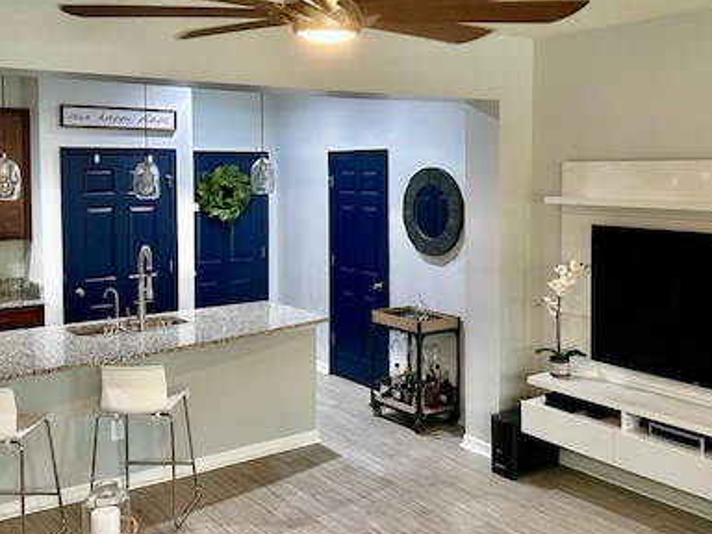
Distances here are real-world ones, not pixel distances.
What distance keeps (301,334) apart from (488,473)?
60.5 inches

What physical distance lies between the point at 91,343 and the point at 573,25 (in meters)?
3.28

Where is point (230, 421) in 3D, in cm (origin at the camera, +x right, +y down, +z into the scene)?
(-79, 98, 530)

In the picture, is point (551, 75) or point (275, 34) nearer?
point (275, 34)

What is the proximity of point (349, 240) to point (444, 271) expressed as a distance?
1.29 m

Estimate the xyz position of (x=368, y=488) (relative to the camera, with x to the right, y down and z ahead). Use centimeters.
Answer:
(8, 128, 482)

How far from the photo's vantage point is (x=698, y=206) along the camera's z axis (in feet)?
12.7

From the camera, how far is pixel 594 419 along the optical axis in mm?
4403

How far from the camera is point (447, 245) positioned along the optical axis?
232 inches

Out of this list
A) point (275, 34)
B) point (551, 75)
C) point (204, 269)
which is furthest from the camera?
point (204, 269)

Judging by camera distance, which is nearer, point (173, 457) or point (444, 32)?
point (444, 32)

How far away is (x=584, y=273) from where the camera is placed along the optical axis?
472 cm

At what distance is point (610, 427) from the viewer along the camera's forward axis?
4279 millimetres

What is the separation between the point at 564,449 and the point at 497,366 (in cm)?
64

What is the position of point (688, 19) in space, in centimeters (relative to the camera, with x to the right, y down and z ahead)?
(175, -130, 404)

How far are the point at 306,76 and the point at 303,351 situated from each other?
211 cm

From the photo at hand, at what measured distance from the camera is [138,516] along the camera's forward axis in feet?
14.9

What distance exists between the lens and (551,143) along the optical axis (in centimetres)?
494

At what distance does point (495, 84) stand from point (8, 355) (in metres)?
3.18

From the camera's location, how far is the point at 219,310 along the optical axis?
562 cm

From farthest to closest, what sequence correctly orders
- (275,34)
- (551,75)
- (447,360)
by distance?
(447,360) → (551,75) → (275,34)

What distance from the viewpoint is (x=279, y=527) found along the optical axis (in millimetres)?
4354

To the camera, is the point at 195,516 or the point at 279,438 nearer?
the point at 195,516
